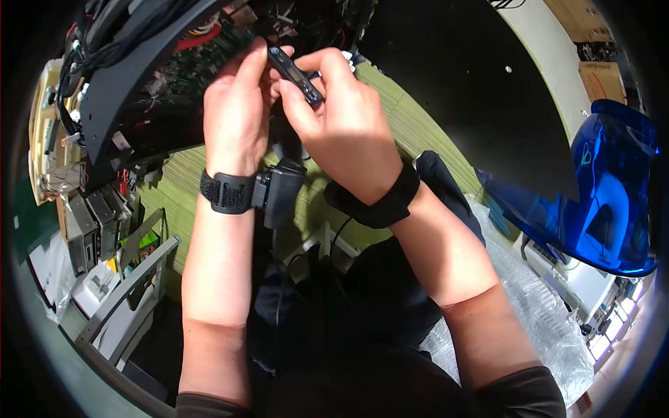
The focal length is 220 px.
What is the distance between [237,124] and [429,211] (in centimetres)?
17.2

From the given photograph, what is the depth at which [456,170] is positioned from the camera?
73.1 cm

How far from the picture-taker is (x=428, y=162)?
41.9 cm

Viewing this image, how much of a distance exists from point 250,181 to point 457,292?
24.7cm

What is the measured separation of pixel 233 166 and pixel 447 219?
19.9 cm

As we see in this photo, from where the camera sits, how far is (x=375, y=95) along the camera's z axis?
141 mm

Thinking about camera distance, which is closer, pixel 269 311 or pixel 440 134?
pixel 269 311

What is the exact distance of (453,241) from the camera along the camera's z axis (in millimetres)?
186

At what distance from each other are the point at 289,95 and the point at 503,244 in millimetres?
685

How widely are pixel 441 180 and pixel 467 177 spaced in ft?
1.675

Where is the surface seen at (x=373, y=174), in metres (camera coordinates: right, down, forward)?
(0.025, -0.024, 0.155)

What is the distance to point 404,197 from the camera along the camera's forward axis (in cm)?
16.3

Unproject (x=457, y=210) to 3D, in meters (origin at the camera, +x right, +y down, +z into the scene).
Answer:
(0.185, 0.005, 0.301)

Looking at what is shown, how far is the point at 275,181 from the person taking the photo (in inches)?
7.13

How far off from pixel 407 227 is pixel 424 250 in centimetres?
3.5

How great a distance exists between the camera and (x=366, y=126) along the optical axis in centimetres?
14.0

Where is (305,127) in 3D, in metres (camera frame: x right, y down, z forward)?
(-0.026, -0.061, 0.154)

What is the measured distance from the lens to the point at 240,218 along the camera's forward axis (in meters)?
0.184

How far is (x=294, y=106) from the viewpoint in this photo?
0.154 meters
